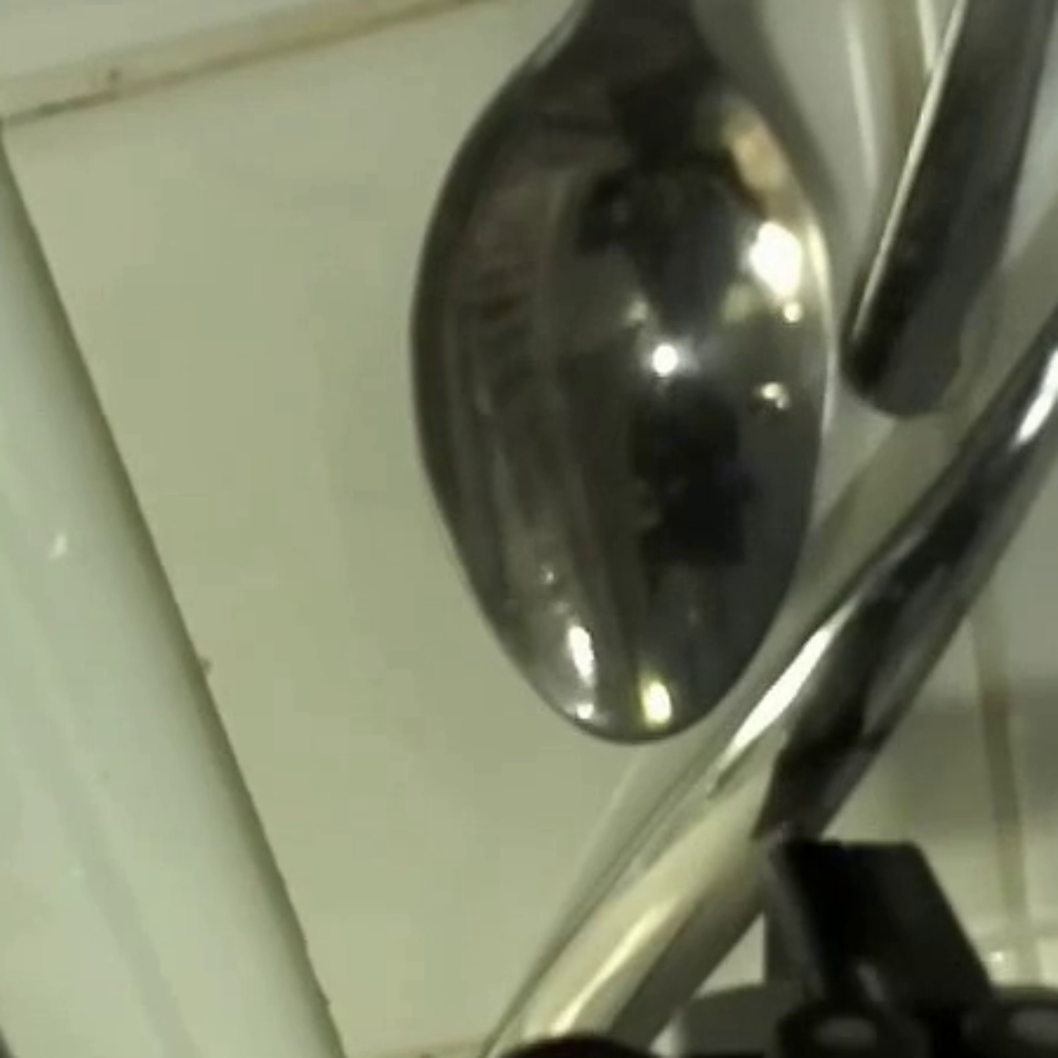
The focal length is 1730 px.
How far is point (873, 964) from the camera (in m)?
0.14
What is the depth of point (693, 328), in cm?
14.0
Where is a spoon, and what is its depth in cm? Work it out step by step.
Pixel: (616, 295)
Edge pixels: (413, 314), (828, 314)
Apparent size = 828 - 413 = 415 px
Actual size: about 3.5 cm
Depth = focal length * actual size / apparent size = 1730 * 3.5 / 415 = 14.6 cm
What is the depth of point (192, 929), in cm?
20.0
